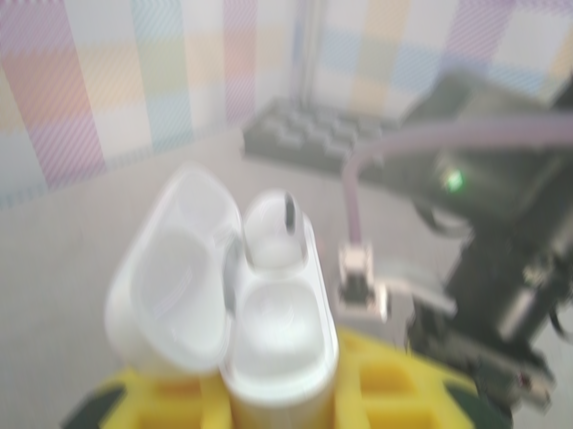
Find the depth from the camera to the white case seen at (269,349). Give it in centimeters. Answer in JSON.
{"estimate_cm": 6.2}
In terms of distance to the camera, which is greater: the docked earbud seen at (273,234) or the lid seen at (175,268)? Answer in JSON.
{"estimate": "docked earbud"}
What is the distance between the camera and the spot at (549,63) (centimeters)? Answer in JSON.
{"estimate_cm": 57.6}
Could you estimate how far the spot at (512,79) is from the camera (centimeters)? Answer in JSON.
{"estimate_cm": 61.5}
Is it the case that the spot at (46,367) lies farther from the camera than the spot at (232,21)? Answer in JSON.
{"estimate": false}
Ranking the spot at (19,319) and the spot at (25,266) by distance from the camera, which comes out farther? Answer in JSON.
{"estimate": "spot at (25,266)"}
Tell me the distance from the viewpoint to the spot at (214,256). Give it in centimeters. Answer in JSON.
{"estimate_cm": 7.4}
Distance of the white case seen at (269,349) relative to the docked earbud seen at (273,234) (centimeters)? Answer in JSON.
{"estimate_cm": 2.9}
